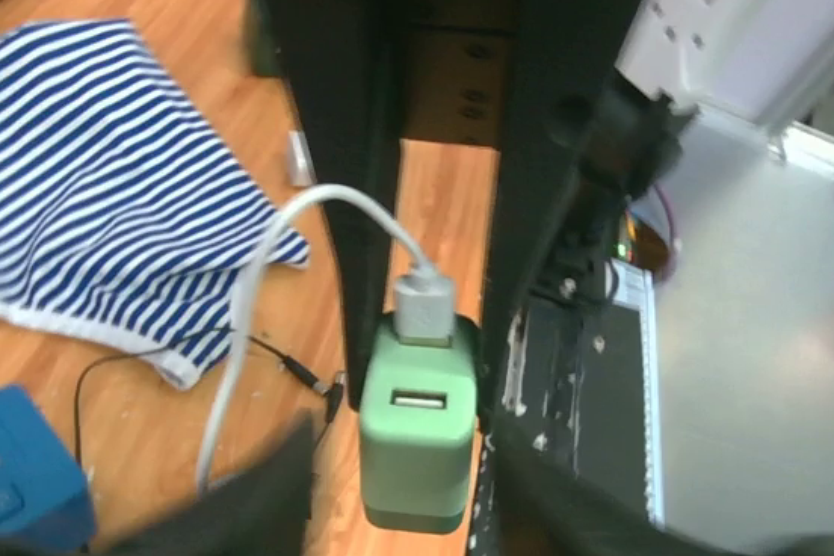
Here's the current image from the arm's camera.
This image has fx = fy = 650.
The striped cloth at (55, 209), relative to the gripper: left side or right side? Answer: left
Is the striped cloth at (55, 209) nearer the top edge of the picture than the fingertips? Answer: yes
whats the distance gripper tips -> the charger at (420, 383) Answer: 0.4 in
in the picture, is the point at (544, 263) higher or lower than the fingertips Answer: higher
